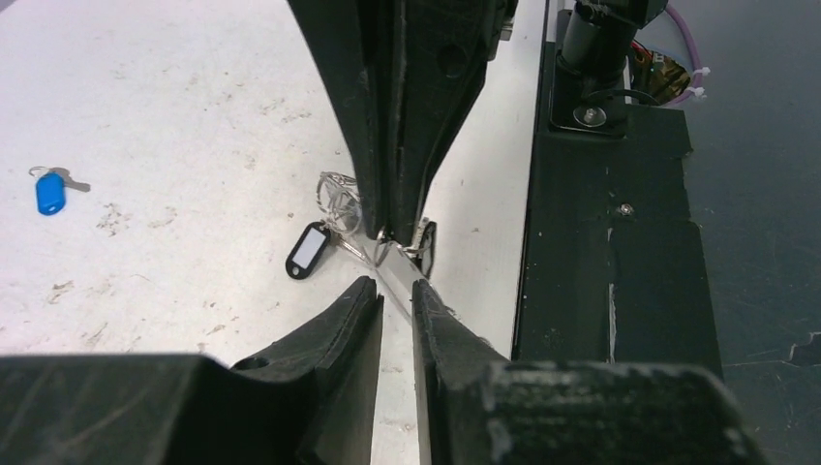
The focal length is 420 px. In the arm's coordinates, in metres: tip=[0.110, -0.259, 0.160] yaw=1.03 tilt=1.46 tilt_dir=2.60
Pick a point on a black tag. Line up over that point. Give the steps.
Black tag: at (303, 259)
Spot straight below the gripper: (407, 389)
Gap right in the image ≈ -0.082 m
Gap up in the image ≈ 0.096 m
Image right, in the arm's axes = (cos(yaw), sin(yaw)) = (cos(1.03), sin(1.03)) = (0.515, 0.857)
Image up, in the arm's axes = (-sin(yaw), cos(yaw)) = (-0.857, 0.515)
Move = gap right × image right + gap up × image up = -0.082 × (0.515, 0.857) + 0.096 × (-0.857, 0.515) = (-0.125, -0.021) m
New position = tip + move = (0.110, -0.259) + (-0.125, -0.021) = (-0.015, -0.280) m
Length of the move = √((-0.125)² + (-0.021)²) = 0.127 m
Lined up before moving (within 0.02 m)? 0.127 ≥ 0.02, so no
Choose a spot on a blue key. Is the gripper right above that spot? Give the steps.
Blue key: at (49, 186)
Spot straight below the gripper: (407, 389)
Gap right in the image ≈ -0.330 m
Gap up in the image ≈ 0.175 m
Image right, in the arm's axes = (cos(yaw), sin(yaw)) = (cos(1.03), sin(1.03)) = (0.515, 0.857)
Image up, in the arm's axes = (-sin(yaw), cos(yaw)) = (-0.857, 0.515)
Move = gap right × image right + gap up × image up = -0.330 × (0.515, 0.857) + 0.175 × (-0.857, 0.515) = (-0.320, -0.193) m
New position = tip + move = (0.110, -0.259) + (-0.320, -0.193) = (-0.210, -0.452) m
Length of the move = √((-0.320)² + (-0.193)²) = 0.374 m
Lined up (within 0.02 m)? 0.374 ≥ 0.02, so no
